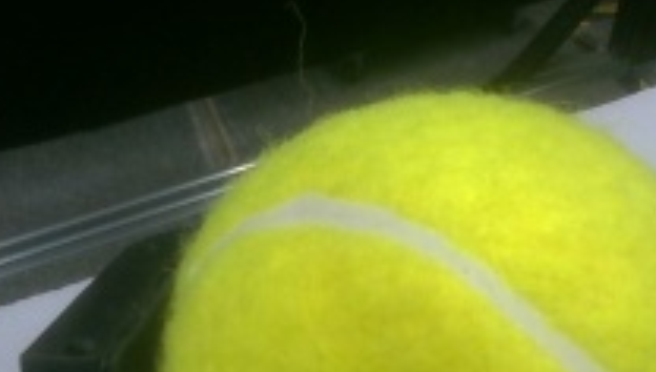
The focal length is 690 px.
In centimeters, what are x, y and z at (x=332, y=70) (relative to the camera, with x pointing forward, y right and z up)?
(147.3, 1.3, 24.3)

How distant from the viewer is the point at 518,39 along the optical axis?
1566 mm

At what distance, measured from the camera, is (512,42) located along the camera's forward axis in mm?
1569

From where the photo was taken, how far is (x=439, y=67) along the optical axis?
153.1 cm

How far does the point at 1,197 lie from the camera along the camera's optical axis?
50.01 inches

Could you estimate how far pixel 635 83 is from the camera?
1.399 m

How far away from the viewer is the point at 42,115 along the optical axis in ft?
3.810

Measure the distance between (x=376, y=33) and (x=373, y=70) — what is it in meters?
0.220

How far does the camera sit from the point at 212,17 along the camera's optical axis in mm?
1144

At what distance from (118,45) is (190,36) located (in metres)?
0.115

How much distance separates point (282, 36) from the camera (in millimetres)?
1223

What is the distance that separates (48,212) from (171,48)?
0.369 m

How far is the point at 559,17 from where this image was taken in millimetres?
1306

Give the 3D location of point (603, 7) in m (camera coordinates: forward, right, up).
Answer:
(1.462, 0.597, 0.384)

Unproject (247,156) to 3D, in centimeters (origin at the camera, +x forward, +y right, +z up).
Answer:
(130.8, -14.8, 5.5)
